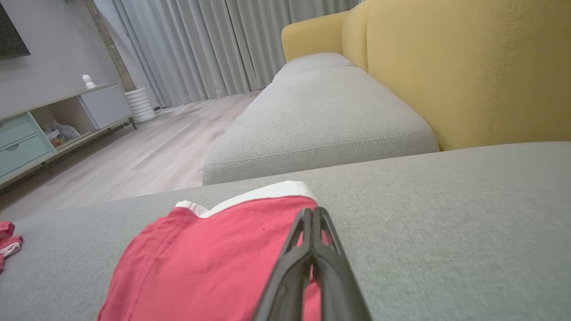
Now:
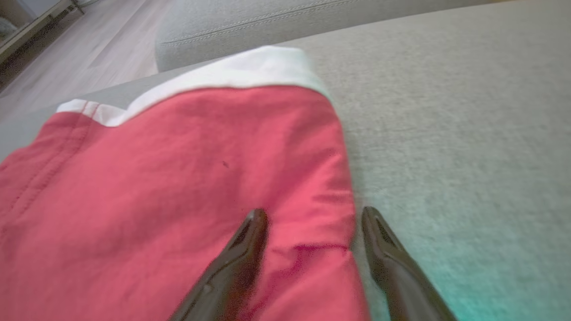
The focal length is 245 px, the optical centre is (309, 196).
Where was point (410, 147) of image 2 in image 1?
[360, 232]
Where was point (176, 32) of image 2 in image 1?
[222, 158]
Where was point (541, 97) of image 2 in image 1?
[432, 209]
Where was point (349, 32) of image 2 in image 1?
[336, 170]
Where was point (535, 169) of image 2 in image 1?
[421, 244]
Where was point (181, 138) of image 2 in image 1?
[246, 220]
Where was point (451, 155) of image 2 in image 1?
[381, 236]
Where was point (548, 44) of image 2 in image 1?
[444, 181]
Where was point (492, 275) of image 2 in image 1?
[393, 290]
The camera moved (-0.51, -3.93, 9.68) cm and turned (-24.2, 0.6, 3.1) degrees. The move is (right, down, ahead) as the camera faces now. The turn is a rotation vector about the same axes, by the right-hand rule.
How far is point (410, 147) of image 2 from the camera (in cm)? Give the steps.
Match in image 1: (360, 232)
Lens distortion: small
Corrected for the turn = (360, 232) rotated by (24.2, -0.6, -3.1) degrees = (358, 124)
Parallax in x = 358 - 410 = -52 px
Pixels from centre = 358 - 309 = 49 px
Depth = (focal length * move right - pixels from centre * move ahead) / parallax = (245 * (-0.51) - 49 * 9.68) / (-52) = (-124.95 - 474.32) / (-52) = -599.27 / (-52) = 11.5 cm
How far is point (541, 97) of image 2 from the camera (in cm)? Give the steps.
Match in image 1: (432, 209)
Lens distortion: too large to triangulate
Depth by eye ≈ 11.7 cm
